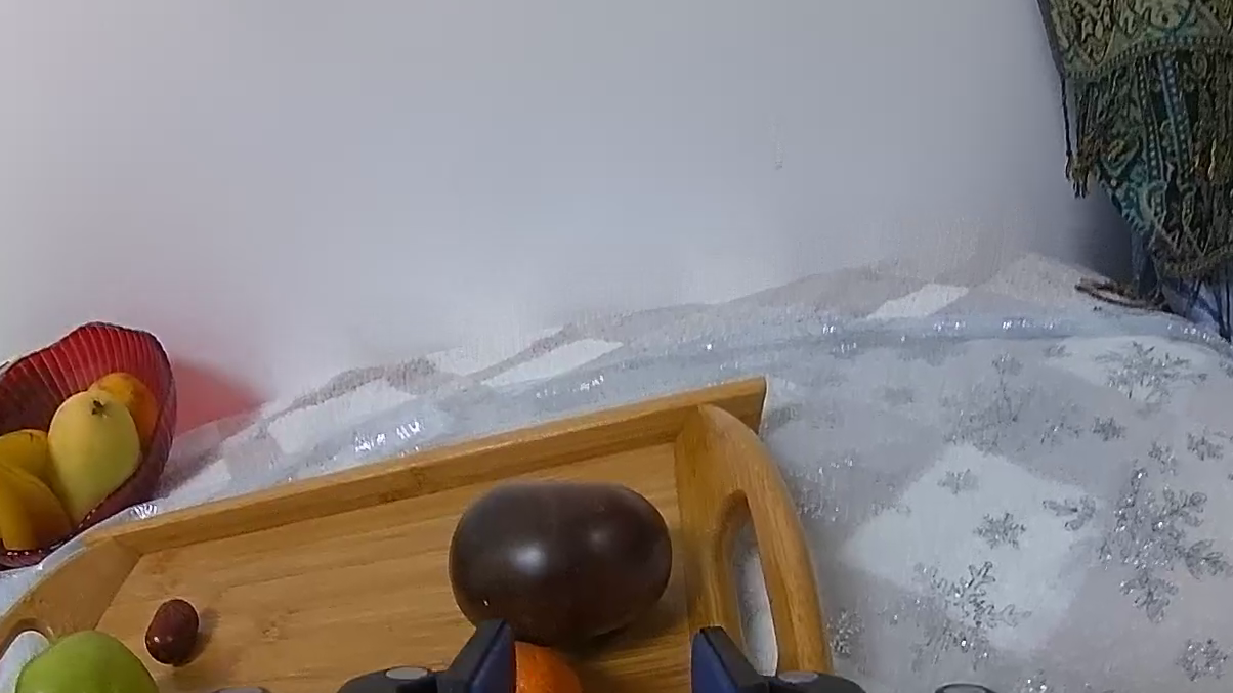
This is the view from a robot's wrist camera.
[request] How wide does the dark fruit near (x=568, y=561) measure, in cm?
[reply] Approx. 4 cm
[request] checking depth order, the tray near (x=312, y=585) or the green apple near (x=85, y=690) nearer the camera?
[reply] The green apple
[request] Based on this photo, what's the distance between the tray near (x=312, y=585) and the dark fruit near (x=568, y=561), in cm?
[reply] Approx. 16 cm
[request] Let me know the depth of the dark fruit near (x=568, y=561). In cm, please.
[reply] Approx. 20 cm
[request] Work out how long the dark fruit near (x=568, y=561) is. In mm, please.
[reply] Approx. 63 mm
